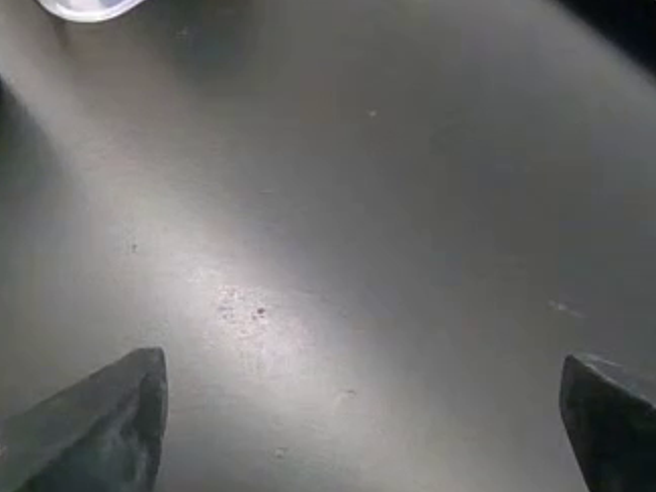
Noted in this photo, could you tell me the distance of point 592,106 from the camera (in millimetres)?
298

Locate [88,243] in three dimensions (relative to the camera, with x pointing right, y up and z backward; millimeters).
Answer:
(-91, 1, -249)

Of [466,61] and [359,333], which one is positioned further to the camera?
[466,61]

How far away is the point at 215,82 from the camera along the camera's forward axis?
0.283m

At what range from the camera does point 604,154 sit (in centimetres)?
28.8

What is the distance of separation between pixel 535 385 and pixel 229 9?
20.4 centimetres

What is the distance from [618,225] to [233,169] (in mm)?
158

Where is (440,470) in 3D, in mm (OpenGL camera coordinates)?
(39, -79, -232)

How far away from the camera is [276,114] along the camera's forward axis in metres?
0.280

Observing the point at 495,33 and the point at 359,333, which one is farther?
the point at 495,33

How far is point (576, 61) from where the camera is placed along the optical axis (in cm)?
30.6

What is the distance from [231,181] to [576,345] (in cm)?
14.7

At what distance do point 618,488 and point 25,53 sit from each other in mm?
275

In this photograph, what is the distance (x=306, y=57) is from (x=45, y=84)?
0.110 meters

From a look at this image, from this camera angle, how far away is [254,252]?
0.255m

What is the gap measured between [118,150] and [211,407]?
4.33 inches

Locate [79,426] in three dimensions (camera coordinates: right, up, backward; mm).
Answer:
(-29, -21, -75)

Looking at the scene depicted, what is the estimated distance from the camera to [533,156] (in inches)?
11.20

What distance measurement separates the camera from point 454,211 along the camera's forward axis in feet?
0.889

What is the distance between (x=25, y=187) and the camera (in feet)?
0.838

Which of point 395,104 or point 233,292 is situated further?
point 395,104
